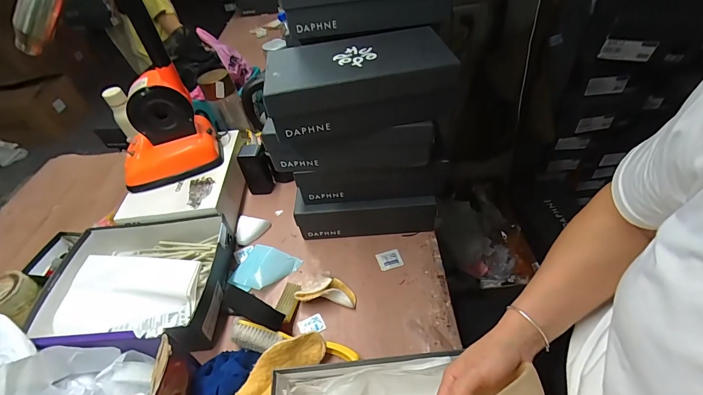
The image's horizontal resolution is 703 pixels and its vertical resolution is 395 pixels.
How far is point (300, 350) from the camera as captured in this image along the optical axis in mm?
577

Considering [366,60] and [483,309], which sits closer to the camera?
[366,60]

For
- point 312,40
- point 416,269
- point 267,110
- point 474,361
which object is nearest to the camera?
point 474,361

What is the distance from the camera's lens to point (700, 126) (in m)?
0.223

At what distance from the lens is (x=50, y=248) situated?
783mm

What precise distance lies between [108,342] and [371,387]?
0.399 metres

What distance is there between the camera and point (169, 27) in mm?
1518

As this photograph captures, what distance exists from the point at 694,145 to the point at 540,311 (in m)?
0.227

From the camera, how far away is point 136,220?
2.394 ft

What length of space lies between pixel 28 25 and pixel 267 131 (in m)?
0.429

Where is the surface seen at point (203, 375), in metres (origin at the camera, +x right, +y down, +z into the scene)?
(-0.238, 0.286, 0.552)

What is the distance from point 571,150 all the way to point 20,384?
1.354 metres

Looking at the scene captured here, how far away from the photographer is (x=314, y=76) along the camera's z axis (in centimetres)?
51.4

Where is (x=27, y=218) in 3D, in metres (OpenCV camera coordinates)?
(-0.858, 0.056, 0.910)

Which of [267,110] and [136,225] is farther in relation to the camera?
[136,225]

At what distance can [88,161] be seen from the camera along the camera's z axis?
3.638 ft

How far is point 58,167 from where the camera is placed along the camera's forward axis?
1.081 meters

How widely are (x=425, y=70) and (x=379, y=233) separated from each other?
1.230ft

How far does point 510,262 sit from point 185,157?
3.057 feet

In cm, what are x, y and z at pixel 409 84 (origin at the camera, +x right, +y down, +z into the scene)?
(8.7, -16.9, 51.6)

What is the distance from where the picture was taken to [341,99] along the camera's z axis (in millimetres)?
524

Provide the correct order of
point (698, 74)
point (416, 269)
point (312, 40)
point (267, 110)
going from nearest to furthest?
point (267, 110), point (312, 40), point (416, 269), point (698, 74)

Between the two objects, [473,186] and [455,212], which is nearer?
[455,212]
